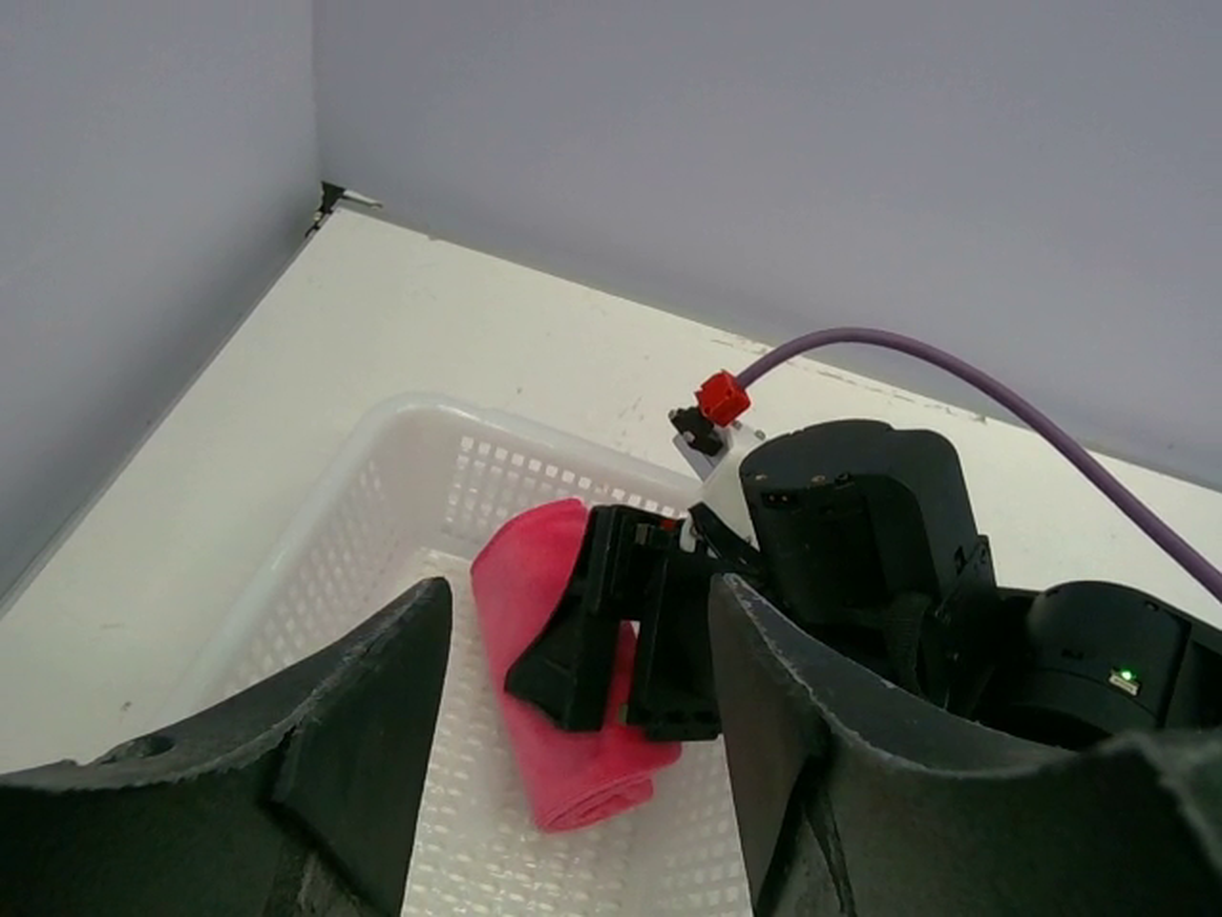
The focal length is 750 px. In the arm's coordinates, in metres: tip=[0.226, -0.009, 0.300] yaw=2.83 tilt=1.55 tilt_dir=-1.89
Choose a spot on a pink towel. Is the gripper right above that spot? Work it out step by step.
Pink towel: pixel (583, 778)
Spot straight below the gripper: (455, 888)
Offset right in the picture ≈ 0.046 m
Offset up in the picture ≈ 0.031 m
Picture right, in the arm's axes = (cos(yaw), sin(yaw)) = (cos(2.83), sin(2.83)) = (-0.952, 0.307)
Picture up, in the arm's axes = (-sin(yaw), cos(yaw)) = (-0.307, -0.952)
Move = offset right · picture right + offset up · picture up = 0.046 · (-0.952, 0.307) + 0.031 · (-0.307, -0.952) = (-0.053, -0.015) m
New position = tip + move = (0.226, -0.009) + (-0.053, -0.015) = (0.173, -0.024) m
Distance to move = √((-0.053)² + (-0.015)²) = 0.055 m
Lined up (within 0.02 m)? 0.055 ≥ 0.02, so no
